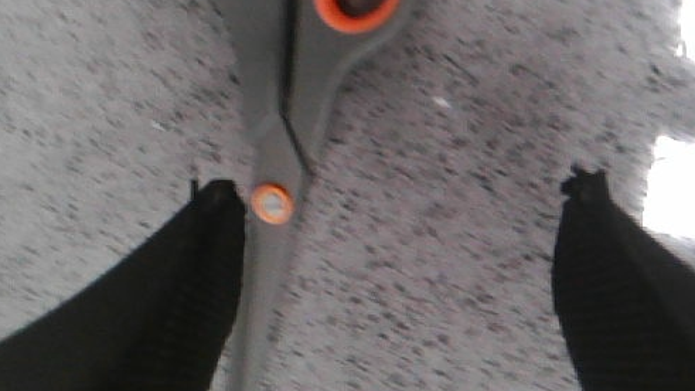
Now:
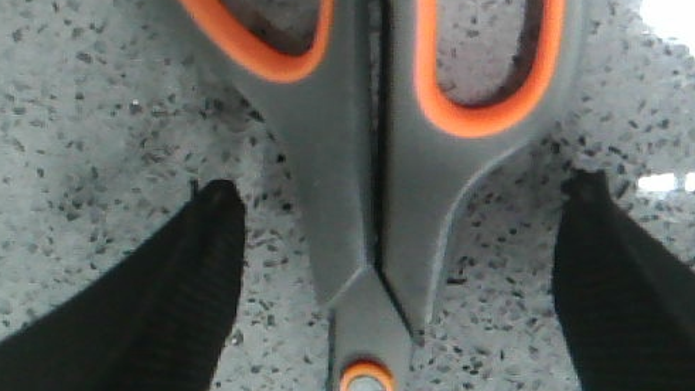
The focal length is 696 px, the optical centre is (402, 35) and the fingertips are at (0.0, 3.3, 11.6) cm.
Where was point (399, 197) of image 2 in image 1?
[300, 69]
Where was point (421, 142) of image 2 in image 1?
[315, 33]
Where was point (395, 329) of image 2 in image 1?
[294, 164]
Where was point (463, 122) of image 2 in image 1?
[343, 23]
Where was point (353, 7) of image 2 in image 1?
out of view
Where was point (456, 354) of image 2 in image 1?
[338, 194]
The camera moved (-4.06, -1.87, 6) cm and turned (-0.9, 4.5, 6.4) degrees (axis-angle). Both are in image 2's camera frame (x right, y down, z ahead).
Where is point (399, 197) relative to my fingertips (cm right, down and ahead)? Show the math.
In image 1: (300, 69)
Lens distortion: small
Corrected for the turn = (300, 69) rotated by (0.9, -4.5, -6.4) degrees = (248, 73)
Parallax in x = 248 - 399 = -151 px
Pixels from centre = 248 - 402 = -154 px
Depth = (focal length * move right - pixels from centre * move ahead) / parallax = (696 * (-4.06) - (-154) * 6) / (-151) = (-2825.76 - (-924)) / (-151) = -1901.76 / (-151) = 12.6 cm
Right of the camera = (x - centre x) * depth / focal length = (399 - 402) * 12.6 / 696 = -0.1 cm
Down from the camera = (y - centre y) * depth / focal length = (197 - 35) * 12.6 / 696 = 2.9 cm
Offset = (right, down, depth) - fingertips = (-0.1, 2.9, 12.6) - (0.0, 3.3, 11.6) = (-0.1, -0.4, 1.0) cm
Between the fingers? maybe
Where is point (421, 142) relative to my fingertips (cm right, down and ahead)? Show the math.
In image 1: (315, 33)
Lens distortion: small
Corrected for the turn = (315, 33) rotated by (0.9, -4.5, -6.4) degrees = (259, 35)
Parallax in x = 259 - 421 = -162 px
Pixels from centre = 259 - 402 = -143 px
Depth = (focal length * move right - pixels from centre * move ahead) / parallax = (696 * (-4.06) - (-143) * 6) / (-162) = (-2825.76 - (-858)) / (-162) = -1967.76 / (-162) = 12.1 cm
Right of the camera = (x - centre x) * depth / focal length = (421 - 402) * 12.1 / 696 = 0.3 cm
Down from the camera = (y - centre y) * depth / focal length = (142 - 35) * 12.1 / 696 = 1.9 cm
Offset = (right, down, depth) - fingertips = (0.3, 1.9, 12.1) - (0.0, 3.3, 11.6) = (0.3, -1.4, 0.5) cm
Between the fingers? maybe
